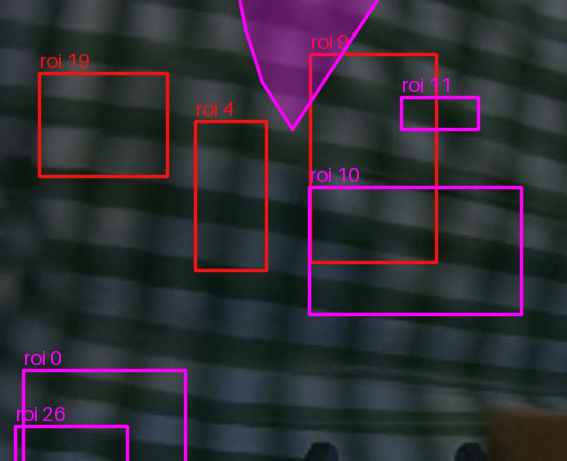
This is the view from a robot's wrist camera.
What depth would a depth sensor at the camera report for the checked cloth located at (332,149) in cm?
52.1 cm.
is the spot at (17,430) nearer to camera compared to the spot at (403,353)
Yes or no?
Yes.
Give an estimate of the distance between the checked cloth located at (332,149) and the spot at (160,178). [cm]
14.6 cm.
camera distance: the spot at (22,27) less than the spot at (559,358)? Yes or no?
Yes.
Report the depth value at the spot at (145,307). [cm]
51.9 cm.
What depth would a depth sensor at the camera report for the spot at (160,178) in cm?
51.1 cm.
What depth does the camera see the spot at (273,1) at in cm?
51.1 cm.
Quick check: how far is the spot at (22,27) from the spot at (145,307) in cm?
26.6 cm.
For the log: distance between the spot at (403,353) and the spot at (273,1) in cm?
33.2 cm.
